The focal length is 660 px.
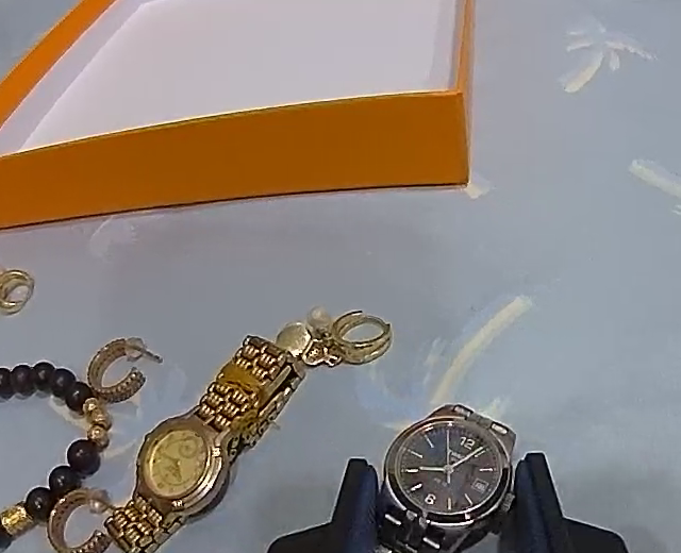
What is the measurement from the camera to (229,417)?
143mm

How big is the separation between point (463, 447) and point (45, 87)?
275mm

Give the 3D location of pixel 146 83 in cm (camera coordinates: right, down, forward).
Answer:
(-9.2, -8.9, 28.9)

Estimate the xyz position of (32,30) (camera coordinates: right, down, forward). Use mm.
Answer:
(-212, -165, 389)

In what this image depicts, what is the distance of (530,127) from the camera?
0.673 feet

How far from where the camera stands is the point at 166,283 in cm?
19.0

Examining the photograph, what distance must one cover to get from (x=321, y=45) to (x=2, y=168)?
0.463 feet

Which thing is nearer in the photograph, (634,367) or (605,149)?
(634,367)

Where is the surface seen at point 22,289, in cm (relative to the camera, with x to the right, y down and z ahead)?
(-10.9, 0.3, 20.6)

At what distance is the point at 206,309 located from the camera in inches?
7.03

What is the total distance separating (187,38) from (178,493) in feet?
0.81

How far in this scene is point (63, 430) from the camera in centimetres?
16.2

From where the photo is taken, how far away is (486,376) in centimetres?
14.4

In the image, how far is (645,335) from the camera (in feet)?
0.46

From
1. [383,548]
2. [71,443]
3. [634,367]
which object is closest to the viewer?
[383,548]

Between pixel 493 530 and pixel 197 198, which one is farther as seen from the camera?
pixel 197 198

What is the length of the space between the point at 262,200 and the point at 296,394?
0.07 metres

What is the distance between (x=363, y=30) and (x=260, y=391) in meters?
0.19

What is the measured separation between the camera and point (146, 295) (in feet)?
0.62

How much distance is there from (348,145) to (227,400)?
81mm

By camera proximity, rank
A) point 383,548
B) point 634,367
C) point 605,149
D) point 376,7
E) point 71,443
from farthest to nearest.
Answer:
1. point 376,7
2. point 605,149
3. point 71,443
4. point 634,367
5. point 383,548

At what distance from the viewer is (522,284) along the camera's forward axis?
160mm

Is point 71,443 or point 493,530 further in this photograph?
point 71,443
